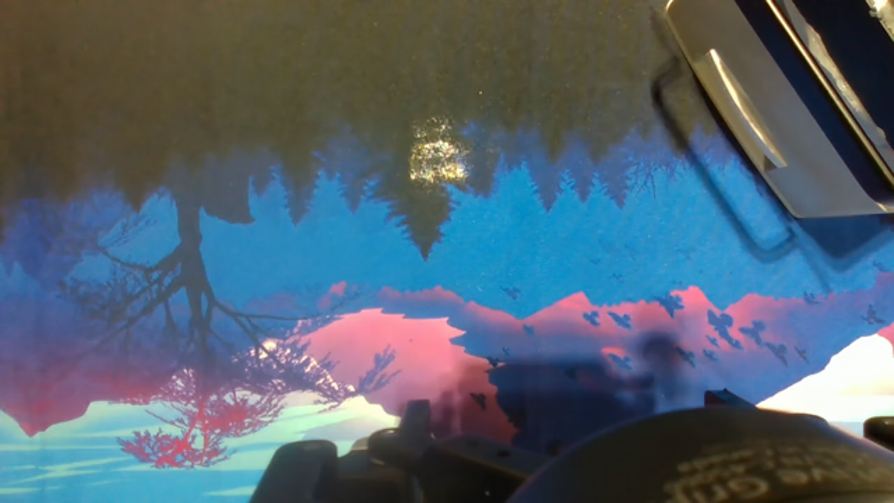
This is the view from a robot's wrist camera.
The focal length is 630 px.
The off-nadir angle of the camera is 1 degree.
